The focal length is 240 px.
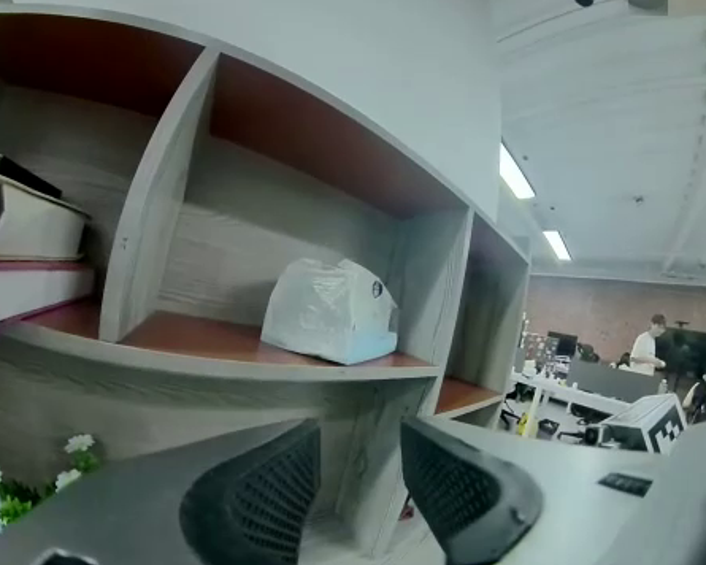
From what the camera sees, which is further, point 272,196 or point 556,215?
point 556,215

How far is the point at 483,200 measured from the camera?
1.814 feet

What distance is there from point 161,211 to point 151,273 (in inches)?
2.12

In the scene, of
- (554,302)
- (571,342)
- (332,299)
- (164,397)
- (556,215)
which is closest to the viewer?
(332,299)

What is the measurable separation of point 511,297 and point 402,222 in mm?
282

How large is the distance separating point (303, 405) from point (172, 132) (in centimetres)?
33.5

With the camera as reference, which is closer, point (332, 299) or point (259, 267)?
point (332, 299)

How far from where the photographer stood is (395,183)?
0.907ft

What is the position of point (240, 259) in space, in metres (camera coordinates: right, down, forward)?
(-0.131, -0.027, 0.265)

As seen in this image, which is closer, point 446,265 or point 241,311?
point 241,311

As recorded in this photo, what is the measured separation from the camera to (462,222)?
0.285 meters

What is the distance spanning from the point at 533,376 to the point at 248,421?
260.2 centimetres

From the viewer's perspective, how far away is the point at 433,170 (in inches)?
9.49

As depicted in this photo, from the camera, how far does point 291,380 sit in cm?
16.5

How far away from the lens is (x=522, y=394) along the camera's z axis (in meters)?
2.524

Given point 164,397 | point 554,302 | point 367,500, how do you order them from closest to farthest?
point 164,397, point 367,500, point 554,302

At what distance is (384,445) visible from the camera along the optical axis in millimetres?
300

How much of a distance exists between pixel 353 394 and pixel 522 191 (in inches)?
98.36

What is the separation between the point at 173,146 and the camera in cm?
13.2

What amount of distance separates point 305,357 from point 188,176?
0.715 feet

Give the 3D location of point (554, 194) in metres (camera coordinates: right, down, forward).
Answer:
(2.461, -1.124, 2.327)

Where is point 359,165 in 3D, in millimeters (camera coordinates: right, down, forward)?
(6, -132, 257)

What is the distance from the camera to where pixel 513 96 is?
1359mm
